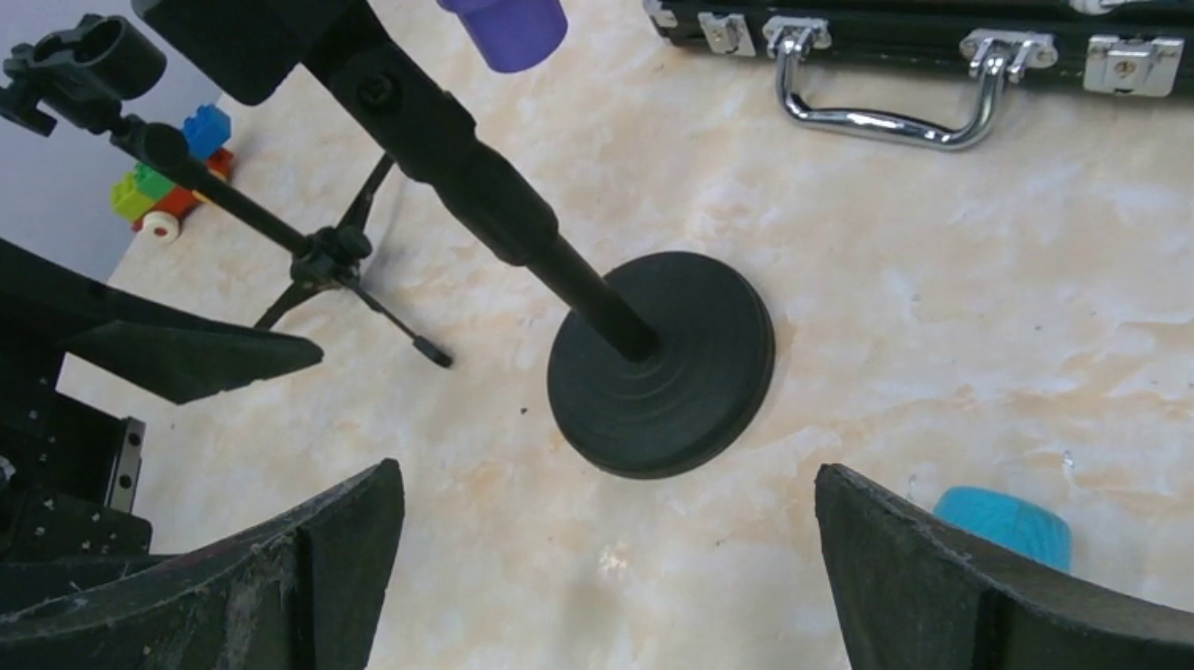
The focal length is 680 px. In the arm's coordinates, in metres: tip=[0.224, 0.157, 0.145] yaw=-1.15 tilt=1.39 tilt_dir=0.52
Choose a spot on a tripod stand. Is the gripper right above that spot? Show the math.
Tripod stand: pixel (93, 63)
Spot straight below the gripper: (779, 593)
Error right in the picture ≈ -0.206 m
Error up in the picture ≈ 0.190 m
Picture right, in the arm's axes = (cos(yaw), sin(yaw)) = (cos(-1.15), sin(-1.15)) = (0.408, -0.913)
Picture up, in the arm's axes = (-sin(yaw), cos(yaw)) = (0.913, 0.408)
Move = error right × picture right + error up × picture up = -0.206 × (0.408, -0.913) + 0.190 × (0.913, 0.408) = (0.089, 0.266) m
Goal = tip + move = (0.224, 0.157) + (0.089, 0.266) = (0.313, 0.423) m
Length of the move = √(0.089² + 0.266²) = 0.280 m
Lined up (within 0.02 m)? 0.280 ≥ 0.02, so no
